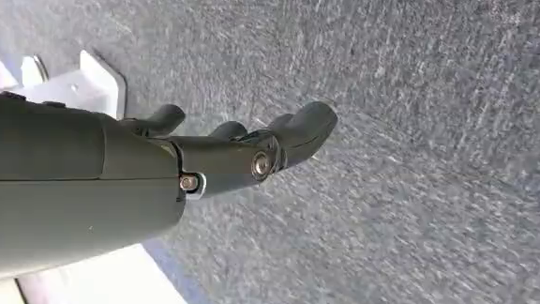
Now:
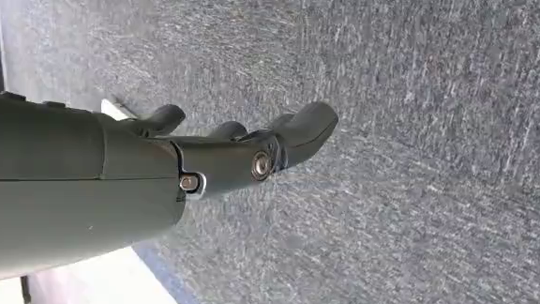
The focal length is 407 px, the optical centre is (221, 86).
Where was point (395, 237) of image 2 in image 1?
[353, 202]
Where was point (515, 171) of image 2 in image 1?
[467, 147]
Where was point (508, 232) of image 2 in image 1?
[454, 202]
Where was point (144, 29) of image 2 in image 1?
out of view
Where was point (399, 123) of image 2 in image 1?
[368, 96]
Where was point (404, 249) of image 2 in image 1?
[361, 212]
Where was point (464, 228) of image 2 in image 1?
[416, 196]
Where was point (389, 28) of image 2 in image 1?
[368, 3]
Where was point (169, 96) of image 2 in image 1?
[148, 52]
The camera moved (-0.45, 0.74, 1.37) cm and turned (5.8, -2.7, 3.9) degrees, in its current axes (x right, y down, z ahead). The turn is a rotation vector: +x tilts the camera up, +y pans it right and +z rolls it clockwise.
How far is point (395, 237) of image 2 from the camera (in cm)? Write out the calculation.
In image 1: (353, 202)
Lens distortion: small
Without the rotation = (353, 202) rotated by (-5.8, 2.7, -3.9) degrees = (389, 240)
Shift in x = 389 - 395 = -6 px, too small to triangulate
Depth ≈ 69.4 cm
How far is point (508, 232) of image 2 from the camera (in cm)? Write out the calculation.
In image 1: (454, 202)
Lens distortion: small
Without the rotation = (454, 202) rotated by (-5.8, 2.7, -3.9) degrees = (498, 234)
Shift in x = 498 - 508 = -10 px
Pixels from centre = 498 - 221 = 277 px
Depth = (focal length × move right - pixels from centre × move ahead) / shift = (407 × (-0.45) - 277 × 1.37) / (-10) = (-183.15 - 379.49) / (-10) = -562.64 / (-10) = 56.3 cm
